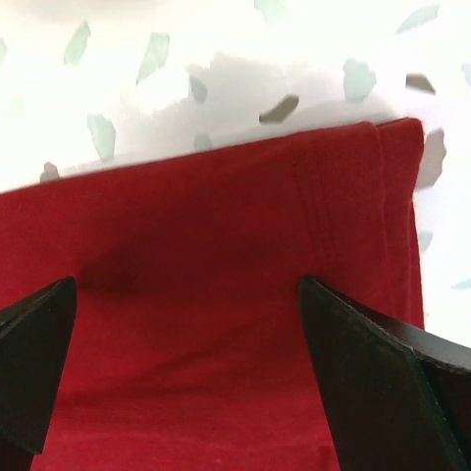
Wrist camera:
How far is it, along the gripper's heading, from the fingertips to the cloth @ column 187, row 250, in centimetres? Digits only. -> 0.9
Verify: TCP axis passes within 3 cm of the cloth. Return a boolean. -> true
